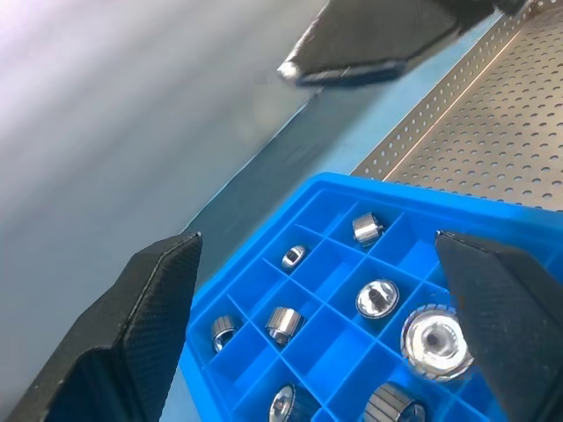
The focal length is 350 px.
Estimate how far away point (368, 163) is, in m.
0.416
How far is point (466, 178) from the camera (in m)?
0.341
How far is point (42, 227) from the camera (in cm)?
49.0
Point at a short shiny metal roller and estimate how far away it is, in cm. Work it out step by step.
Location: (433, 342)
Endpoints: (420, 308), (446, 380)
Span in the image = √((446 - 420)² + (380 - 308)²) = 77 px
Actual span ≈ 4.7 cm
Depth = focal length × actual span / span in the image = 350 × 4.7 / 77 = 21.4 cm
